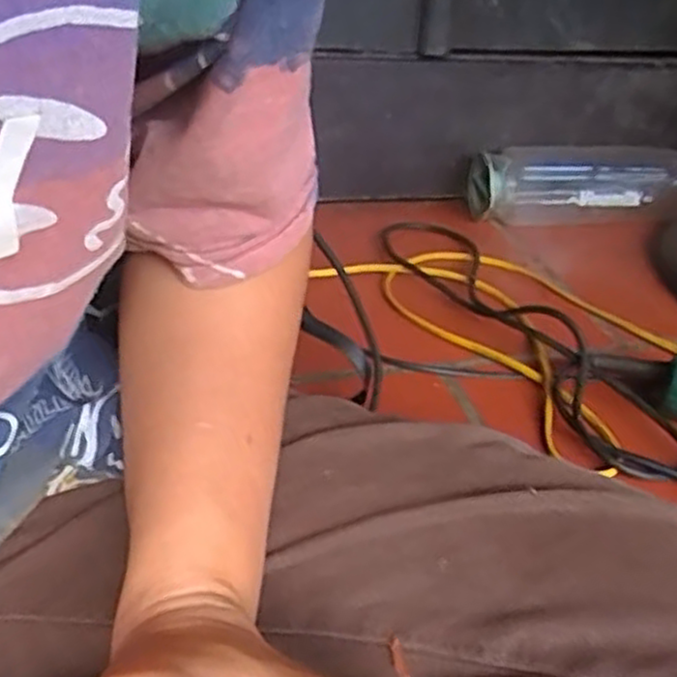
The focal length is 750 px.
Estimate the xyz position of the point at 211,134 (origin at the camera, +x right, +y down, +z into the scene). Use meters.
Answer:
(-0.039, -0.062, 0.236)

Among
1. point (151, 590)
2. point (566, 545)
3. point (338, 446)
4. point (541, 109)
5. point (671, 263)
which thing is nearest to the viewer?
point (151, 590)

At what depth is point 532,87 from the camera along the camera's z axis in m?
0.90

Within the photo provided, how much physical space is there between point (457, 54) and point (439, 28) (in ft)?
0.16

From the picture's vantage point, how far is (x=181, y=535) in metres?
0.23

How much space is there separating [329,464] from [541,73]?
0.73 metres

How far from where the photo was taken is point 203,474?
0.809 feet

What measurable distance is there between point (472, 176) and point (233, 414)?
71.3 centimetres

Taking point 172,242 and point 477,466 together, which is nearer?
point 172,242

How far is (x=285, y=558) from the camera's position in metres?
0.27

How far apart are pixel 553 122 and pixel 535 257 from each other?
192mm

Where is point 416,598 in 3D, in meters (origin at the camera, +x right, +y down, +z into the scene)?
(0.028, 0.092, 0.262)

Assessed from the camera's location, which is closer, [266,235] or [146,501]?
[146,501]

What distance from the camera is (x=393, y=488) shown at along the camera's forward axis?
0.29m

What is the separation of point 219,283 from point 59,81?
0.11 m

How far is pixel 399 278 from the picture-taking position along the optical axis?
76.0cm

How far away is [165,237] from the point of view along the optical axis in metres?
0.27

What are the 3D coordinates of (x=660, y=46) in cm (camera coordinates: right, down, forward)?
(37.2, -33.6, 89.9)

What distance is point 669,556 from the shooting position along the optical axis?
27.2 centimetres

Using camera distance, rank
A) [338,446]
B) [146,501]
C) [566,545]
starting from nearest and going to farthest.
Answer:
[146,501] → [566,545] → [338,446]

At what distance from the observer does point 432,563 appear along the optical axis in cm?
26.9

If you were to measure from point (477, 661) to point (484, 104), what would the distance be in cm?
76.5

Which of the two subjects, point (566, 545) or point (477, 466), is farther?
point (477, 466)
